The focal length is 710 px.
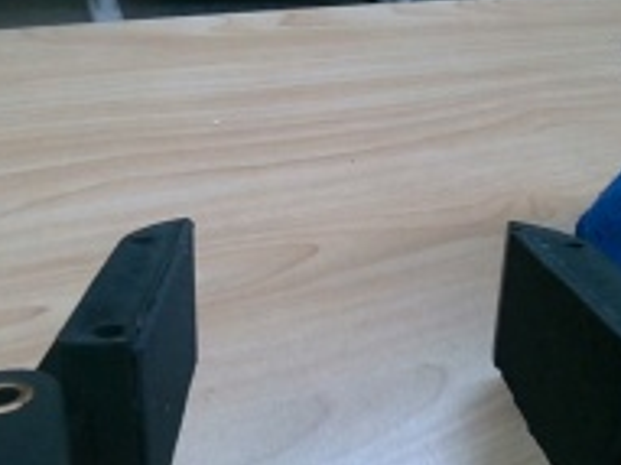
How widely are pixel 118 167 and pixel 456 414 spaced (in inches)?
6.27

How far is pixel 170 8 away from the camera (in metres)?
1.66

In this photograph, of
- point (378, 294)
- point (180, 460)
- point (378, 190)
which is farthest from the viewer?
point (378, 190)

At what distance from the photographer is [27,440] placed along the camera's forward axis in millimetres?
59

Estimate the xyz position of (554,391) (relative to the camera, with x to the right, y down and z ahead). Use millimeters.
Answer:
(30, 20, 89)

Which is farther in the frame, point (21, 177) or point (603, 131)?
point (603, 131)

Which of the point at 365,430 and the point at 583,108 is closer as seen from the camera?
the point at 365,430

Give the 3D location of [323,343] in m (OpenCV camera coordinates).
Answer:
(0.004, 0.037, 0.235)

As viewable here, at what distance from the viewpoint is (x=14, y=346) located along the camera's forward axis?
21.4 cm

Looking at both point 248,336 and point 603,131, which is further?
point 603,131

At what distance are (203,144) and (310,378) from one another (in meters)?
0.12

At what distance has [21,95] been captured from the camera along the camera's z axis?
30.3 cm

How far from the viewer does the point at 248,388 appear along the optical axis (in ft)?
0.71

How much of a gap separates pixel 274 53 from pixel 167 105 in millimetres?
74

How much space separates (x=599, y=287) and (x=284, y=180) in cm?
21.5

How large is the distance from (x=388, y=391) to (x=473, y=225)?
0.10 metres

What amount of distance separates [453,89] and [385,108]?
46 millimetres

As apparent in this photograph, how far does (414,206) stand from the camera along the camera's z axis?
294mm

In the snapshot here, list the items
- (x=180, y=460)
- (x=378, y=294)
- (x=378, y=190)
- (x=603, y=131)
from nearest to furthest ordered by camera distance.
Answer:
(x=180, y=460), (x=378, y=294), (x=378, y=190), (x=603, y=131)

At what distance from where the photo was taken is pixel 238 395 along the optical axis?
0.21 m

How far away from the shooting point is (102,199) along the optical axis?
0.27 metres

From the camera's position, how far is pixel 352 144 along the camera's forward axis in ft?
1.04

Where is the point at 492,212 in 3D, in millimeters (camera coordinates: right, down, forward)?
(76, -8, 300)
